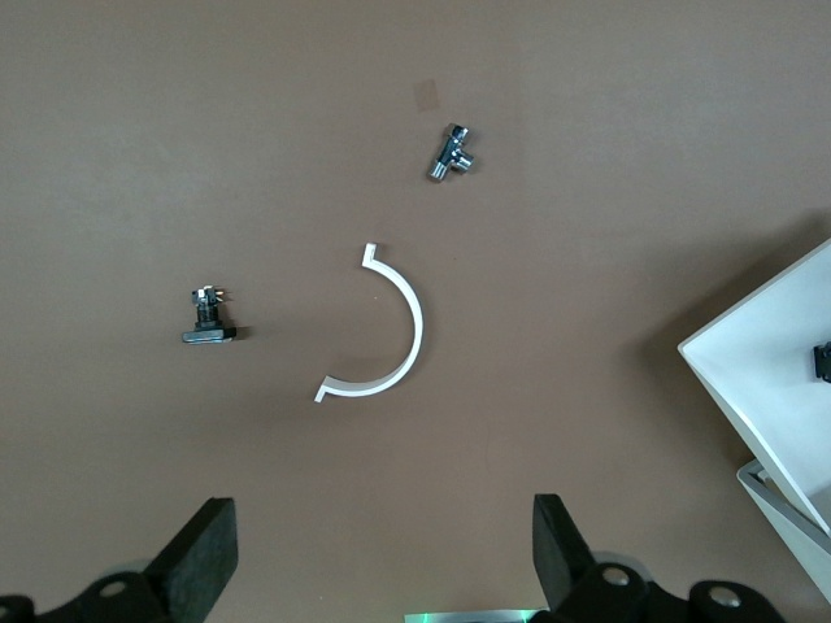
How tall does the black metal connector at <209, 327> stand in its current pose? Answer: 0.022 m
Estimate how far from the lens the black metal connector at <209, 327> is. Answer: 0.572 m
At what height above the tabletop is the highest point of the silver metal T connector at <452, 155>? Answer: 0.017 m
